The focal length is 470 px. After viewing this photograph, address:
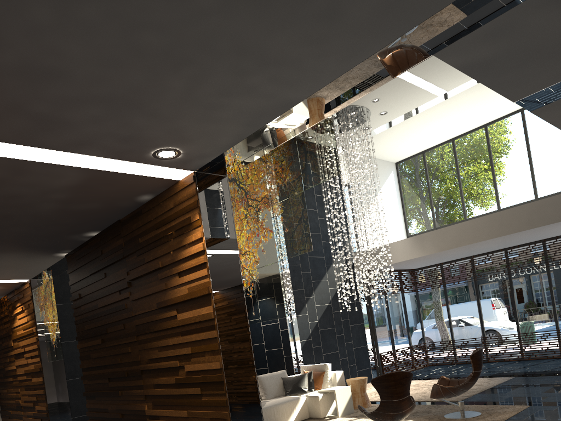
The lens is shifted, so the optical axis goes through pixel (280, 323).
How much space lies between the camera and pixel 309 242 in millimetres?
4419

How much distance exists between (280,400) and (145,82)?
6.06 m

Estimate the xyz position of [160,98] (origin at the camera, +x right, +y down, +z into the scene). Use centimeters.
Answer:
(-63, -117, 246)

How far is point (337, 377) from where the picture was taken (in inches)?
337

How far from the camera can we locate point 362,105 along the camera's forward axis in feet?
32.0

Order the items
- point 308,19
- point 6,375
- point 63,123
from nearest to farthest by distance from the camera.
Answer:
point 308,19
point 63,123
point 6,375

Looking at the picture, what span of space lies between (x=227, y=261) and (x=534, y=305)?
10069 mm

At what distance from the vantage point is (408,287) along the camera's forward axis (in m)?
13.4

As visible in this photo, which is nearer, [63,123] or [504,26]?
[504,26]

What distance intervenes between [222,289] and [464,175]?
35.3ft

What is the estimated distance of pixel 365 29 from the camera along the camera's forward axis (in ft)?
7.00

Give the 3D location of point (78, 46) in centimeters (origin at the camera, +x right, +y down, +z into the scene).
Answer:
(-84, -115, 197)

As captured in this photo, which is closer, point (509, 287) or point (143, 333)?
point (143, 333)

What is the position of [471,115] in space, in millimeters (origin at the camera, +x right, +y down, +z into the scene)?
(4496, -4898, 11125)

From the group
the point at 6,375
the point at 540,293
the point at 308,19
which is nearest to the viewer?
the point at 308,19

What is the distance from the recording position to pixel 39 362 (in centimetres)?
672

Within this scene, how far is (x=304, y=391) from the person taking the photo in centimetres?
817

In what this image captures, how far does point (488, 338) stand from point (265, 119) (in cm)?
1093

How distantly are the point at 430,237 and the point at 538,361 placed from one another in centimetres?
390

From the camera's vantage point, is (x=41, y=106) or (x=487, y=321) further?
(x=487, y=321)

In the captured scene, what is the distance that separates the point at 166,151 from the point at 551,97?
103 inches

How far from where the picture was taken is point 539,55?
2.60 metres

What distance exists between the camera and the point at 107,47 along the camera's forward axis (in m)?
2.00
